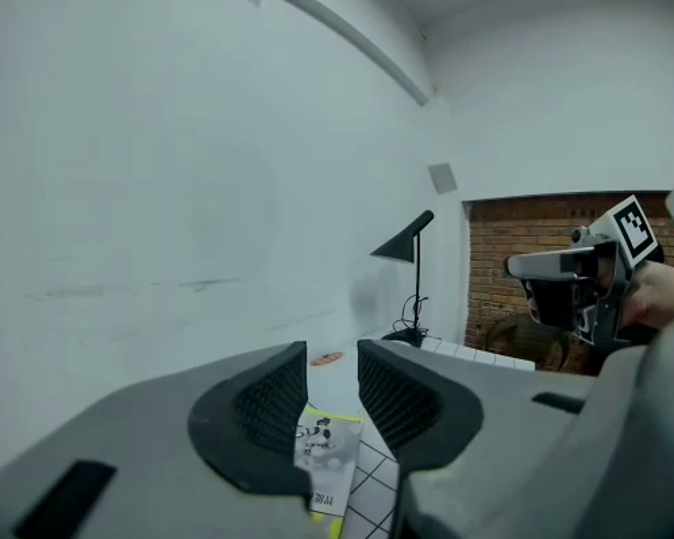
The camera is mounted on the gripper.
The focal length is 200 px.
Is pixel (431,191) more in the foreground than pixel (389,87)? (yes/no)
No.
In terms of distance from the camera, does pixel (380,101) exceed pixel (458,135)? (yes/no)
No.
What margin of depth does pixel (355,293) have over pixel (191,145)?
44.8 cm.
how far away is pixel (141,199) from the camera in this shot
30.5 cm.
What is the true 3D distance from pixel (431,191) to pixel (141,199)?
149.2 cm.
